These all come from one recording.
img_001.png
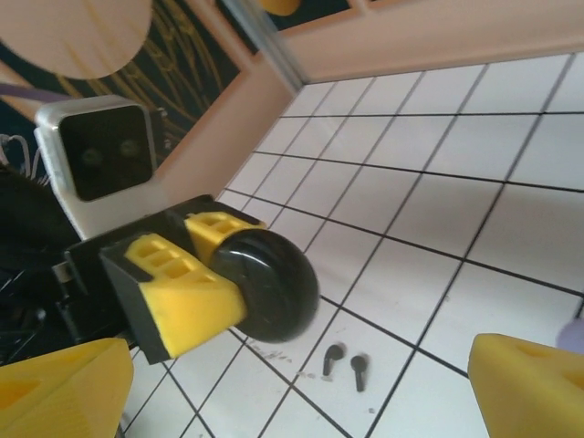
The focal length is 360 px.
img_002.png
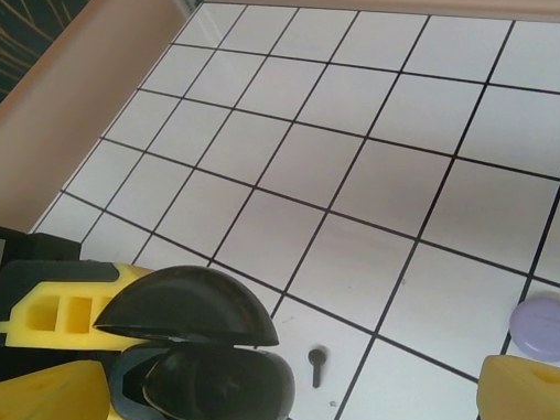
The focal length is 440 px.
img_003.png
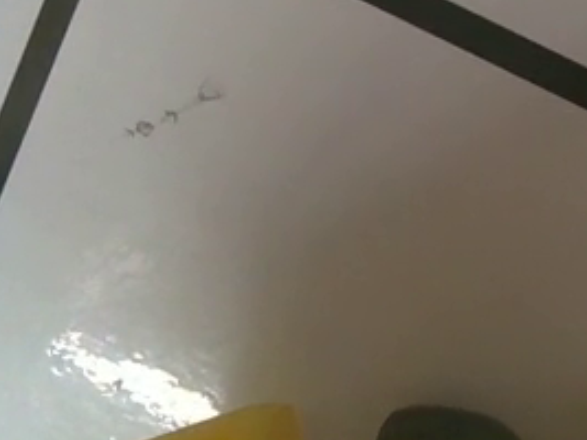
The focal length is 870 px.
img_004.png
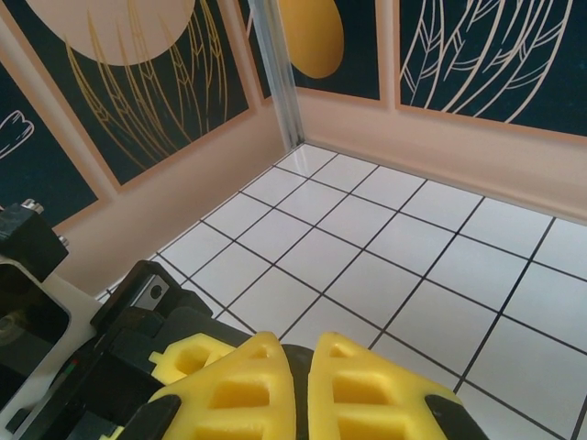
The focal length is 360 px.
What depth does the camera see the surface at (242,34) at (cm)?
69.7cm
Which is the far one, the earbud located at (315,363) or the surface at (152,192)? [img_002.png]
The surface at (152,192)
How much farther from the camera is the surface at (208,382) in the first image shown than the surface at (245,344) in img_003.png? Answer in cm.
35.8cm
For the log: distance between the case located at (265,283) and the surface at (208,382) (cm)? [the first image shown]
39.0cm
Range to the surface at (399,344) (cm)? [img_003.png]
9.8cm
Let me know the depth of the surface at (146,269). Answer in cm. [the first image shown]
14.6cm
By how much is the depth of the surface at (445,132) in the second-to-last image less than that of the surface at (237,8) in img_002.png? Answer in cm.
62.5cm
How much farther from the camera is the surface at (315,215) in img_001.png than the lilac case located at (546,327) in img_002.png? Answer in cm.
20.4cm
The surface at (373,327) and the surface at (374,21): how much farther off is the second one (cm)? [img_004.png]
12.2cm
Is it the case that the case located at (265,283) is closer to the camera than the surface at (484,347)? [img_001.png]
No
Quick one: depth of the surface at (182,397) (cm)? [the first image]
47.3cm
